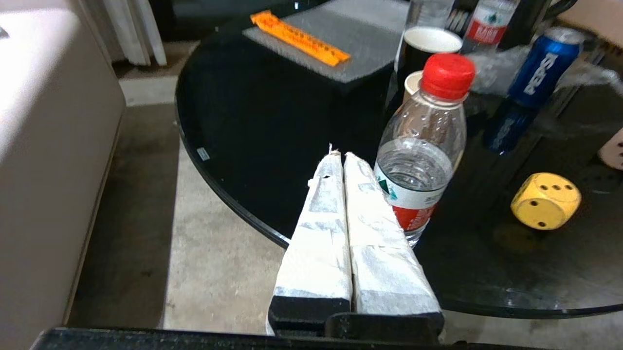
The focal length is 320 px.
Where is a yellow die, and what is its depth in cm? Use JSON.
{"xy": [545, 200], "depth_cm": 34.8}
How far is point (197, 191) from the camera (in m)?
0.948
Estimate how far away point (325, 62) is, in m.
0.627
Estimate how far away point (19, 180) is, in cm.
47.6
